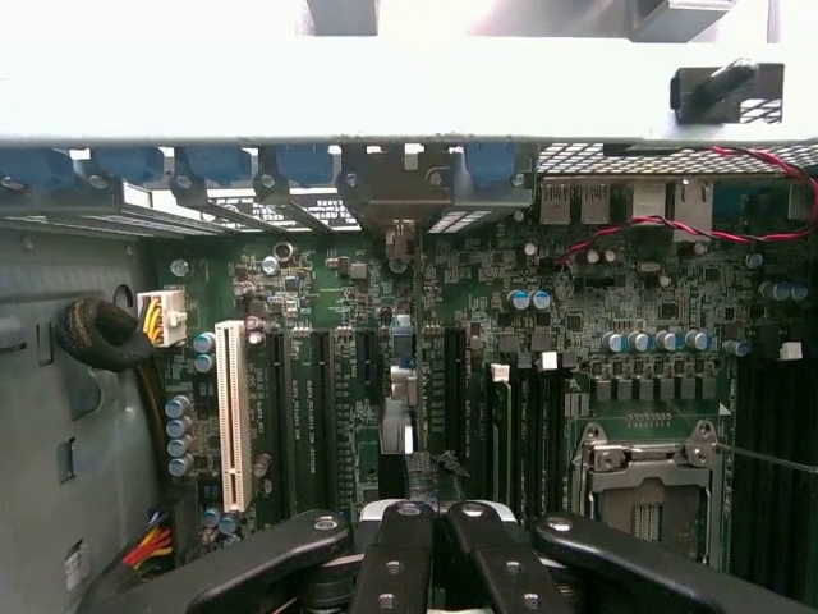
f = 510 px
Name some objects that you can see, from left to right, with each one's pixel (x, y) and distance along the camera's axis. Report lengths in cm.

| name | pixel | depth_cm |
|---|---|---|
| black cable bundle | [95, 331] | 17.2 |
| white power connector | [171, 319] | 21.4 |
| blue capacitor | [177, 427] | 22.8 |
| blue capacitor | [178, 406] | 22.8 |
| blue capacitor | [178, 467] | 22.9 |
| blue capacitor | [178, 447] | 22.8 |
| blue capacitor | [203, 343] | 22.7 |
| blue capacitor | [203, 363] | 22.7 |
| blue capacitor | [211, 517] | 23.3 |
| blue capacitor | [228, 523] | 23.4 |
| white PCI slot | [229, 335] | 22.1 |
| black memory slot | [279, 416] | 23.6 |
| black memory slot | [325, 418] | 23.7 |
| black memory slot | [367, 344] | 22.7 |
| black memory slot | [454, 337] | 22.9 |
| blue capacitor | [519, 299] | 22.8 |
| black memory slot | [534, 466] | 24.1 |
| blue capacitor | [540, 299] | 22.7 |
| green motherboard | [591, 384] | 24.0 |
| blue capacitor | [736, 348] | 23.5 |

